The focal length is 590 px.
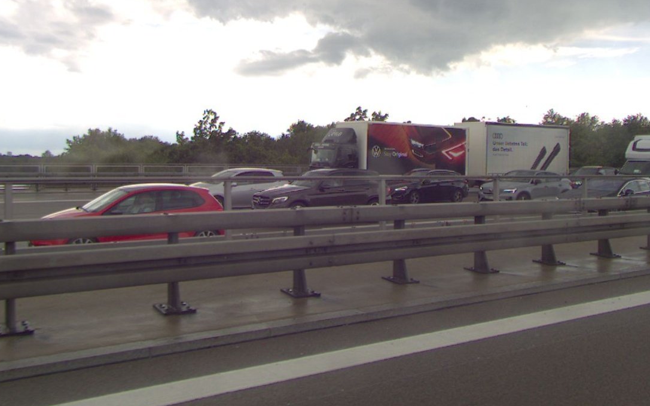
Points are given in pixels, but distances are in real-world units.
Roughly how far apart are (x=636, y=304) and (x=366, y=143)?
922 inches

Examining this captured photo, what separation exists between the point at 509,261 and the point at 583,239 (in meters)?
2.81

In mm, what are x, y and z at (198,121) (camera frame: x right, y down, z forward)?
(-13347, -8239, 60632)

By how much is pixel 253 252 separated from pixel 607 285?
3990 millimetres

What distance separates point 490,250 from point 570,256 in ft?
3.55

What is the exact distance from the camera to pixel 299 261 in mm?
5596

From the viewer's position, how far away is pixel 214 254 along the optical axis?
5.14m

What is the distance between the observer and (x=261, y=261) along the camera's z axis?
5353 millimetres

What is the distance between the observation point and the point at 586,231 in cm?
829

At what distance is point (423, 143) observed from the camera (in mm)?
31396

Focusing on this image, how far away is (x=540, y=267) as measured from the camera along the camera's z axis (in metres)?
7.46

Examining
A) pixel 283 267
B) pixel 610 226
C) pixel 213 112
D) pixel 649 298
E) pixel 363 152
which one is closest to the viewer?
pixel 283 267

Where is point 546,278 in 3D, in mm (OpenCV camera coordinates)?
(2523, 807, 7028)

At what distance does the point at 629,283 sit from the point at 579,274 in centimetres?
55

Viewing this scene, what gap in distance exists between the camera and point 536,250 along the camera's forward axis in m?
8.30

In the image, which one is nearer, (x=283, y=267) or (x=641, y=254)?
(x=283, y=267)

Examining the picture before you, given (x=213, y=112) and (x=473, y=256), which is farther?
(x=213, y=112)

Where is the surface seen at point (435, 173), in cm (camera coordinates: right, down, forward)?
(166, -44, 903)

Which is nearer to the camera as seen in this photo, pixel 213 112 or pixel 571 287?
pixel 571 287

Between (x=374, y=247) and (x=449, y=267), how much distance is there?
58.3 inches

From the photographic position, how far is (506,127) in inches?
1387

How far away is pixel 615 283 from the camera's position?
6.92 metres

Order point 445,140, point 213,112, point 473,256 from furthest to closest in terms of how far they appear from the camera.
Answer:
1. point 213,112
2. point 445,140
3. point 473,256
